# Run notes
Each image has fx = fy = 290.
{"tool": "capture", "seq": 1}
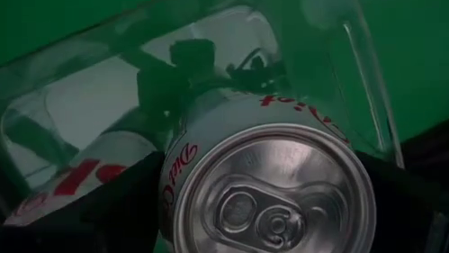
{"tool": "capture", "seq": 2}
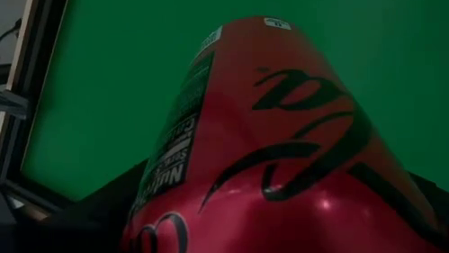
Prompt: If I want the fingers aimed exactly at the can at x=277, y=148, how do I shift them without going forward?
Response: Along its own axes, the gripper should go toward the can at x=277, y=148 by 0 inches right and 1 inch up.

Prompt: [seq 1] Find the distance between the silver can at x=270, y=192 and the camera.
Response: The z-distance from the camera to the silver can at x=270, y=192 is 3 inches.

